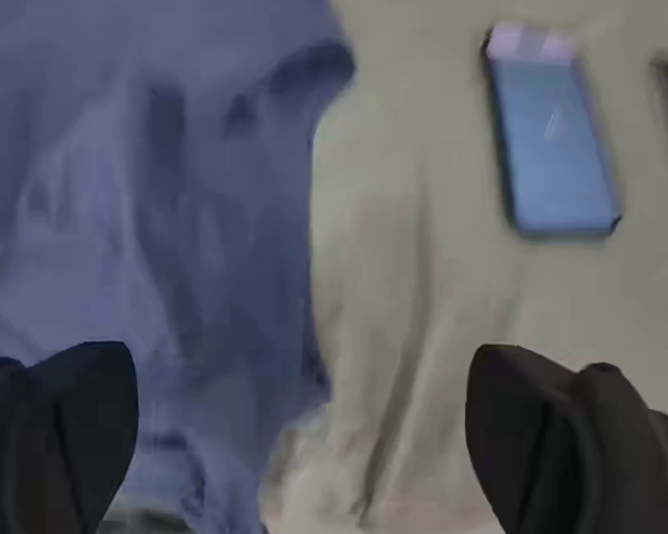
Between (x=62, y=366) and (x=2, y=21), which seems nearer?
(x=62, y=366)

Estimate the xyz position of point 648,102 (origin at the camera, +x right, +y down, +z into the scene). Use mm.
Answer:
(237, -106, 281)

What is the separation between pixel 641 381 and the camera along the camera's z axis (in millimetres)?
225

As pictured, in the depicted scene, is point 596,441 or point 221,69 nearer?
point 596,441

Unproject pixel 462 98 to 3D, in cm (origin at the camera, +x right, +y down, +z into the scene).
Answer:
(8.4, -10.4, 27.6)

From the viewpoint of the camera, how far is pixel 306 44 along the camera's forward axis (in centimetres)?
27.6

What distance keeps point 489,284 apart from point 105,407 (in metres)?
0.200

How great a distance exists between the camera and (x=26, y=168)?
0.780 ft

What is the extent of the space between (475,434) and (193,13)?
1.013ft

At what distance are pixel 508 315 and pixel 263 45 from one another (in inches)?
8.67

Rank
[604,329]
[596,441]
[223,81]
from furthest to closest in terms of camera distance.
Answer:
[223,81], [604,329], [596,441]

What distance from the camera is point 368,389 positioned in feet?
0.729

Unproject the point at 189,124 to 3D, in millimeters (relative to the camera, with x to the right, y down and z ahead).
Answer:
(-84, -80, 249)

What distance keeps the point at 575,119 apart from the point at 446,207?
115 mm

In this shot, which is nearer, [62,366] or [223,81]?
[62,366]

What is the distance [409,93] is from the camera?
0.900 feet

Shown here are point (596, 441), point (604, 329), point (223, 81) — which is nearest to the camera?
point (596, 441)

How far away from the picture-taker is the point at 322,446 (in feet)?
0.699

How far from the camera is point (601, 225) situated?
0.249 metres

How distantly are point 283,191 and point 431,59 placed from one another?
0.458 feet

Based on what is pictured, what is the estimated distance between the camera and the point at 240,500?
0.195 m

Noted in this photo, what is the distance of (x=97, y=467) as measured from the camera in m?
0.081

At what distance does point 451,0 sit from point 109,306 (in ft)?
1.018
